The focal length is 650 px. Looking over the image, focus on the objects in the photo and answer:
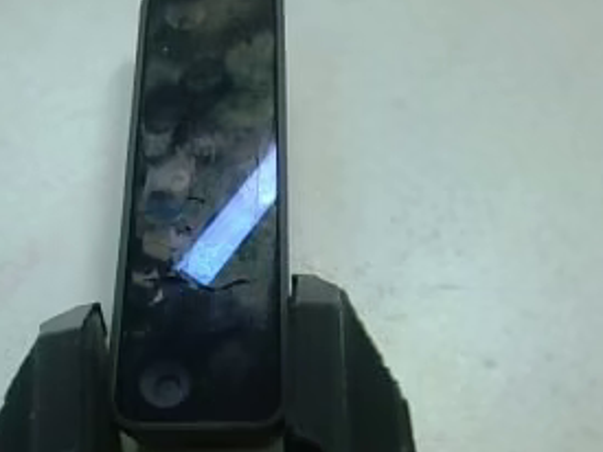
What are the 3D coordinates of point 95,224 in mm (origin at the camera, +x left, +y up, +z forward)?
(39, 1, 122)

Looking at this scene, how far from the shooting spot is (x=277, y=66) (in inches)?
4.93

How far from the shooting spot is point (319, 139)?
5.59 inches

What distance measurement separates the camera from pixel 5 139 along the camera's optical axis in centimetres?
12.8

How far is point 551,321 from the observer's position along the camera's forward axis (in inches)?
5.16

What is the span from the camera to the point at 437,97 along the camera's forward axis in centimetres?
15.2

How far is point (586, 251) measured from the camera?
0.14m

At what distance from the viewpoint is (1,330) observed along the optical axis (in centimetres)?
10.9

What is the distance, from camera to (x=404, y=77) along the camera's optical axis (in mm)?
154

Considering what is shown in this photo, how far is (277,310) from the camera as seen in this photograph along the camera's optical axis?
10.1 centimetres

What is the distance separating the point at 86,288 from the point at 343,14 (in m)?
0.09

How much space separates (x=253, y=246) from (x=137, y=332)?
0.077ft

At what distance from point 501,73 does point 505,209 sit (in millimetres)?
35

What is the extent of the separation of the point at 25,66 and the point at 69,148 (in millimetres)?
23

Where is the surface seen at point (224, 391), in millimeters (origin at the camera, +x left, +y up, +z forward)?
(11, -24, 93)

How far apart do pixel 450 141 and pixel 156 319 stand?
0.08 metres

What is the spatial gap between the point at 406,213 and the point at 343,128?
23 millimetres

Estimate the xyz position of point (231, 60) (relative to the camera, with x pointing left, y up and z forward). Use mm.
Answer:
(13, 30, 125)

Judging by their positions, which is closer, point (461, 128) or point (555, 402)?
point (555, 402)
